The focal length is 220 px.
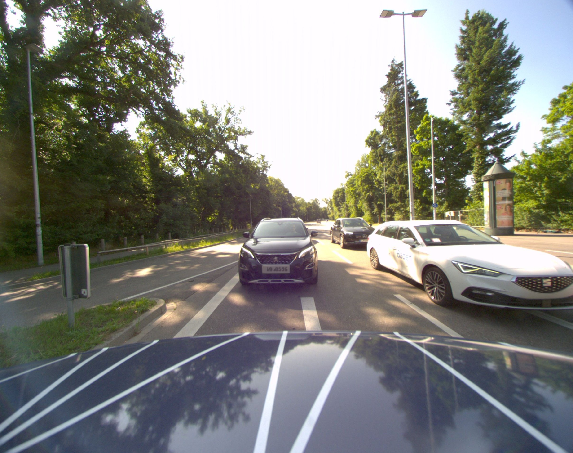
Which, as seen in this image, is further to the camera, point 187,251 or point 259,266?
point 187,251

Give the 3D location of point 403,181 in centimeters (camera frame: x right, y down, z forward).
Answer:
(2080, -792, 3834)

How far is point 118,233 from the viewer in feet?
55.3

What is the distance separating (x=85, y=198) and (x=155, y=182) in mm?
8909

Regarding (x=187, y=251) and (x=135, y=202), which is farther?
(x=135, y=202)

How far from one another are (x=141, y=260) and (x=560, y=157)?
94.0 feet

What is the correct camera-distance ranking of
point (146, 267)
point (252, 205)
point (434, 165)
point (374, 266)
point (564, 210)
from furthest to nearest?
point (252, 205) → point (434, 165) → point (564, 210) → point (146, 267) → point (374, 266)

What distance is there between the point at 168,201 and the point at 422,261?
2546 centimetres

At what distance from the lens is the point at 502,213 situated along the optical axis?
15.2 metres

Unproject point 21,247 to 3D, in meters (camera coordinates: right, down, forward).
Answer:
(-12.48, 0.99, 10.12)

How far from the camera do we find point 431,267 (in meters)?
3.75

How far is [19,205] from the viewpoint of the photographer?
12.3 metres

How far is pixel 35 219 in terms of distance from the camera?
35.8 feet

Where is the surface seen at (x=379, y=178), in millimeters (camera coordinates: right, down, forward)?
(19349, -9943, 45023)

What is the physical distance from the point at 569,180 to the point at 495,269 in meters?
20.5

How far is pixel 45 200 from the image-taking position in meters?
12.1

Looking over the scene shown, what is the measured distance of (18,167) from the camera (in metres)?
12.4

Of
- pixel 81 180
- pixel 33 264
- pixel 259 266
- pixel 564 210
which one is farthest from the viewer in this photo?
pixel 564 210

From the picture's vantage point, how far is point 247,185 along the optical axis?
33021 millimetres

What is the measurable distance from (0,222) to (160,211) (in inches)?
397

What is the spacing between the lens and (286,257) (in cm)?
442

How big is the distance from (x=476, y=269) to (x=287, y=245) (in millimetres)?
3447

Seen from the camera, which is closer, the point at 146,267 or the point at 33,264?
the point at 146,267
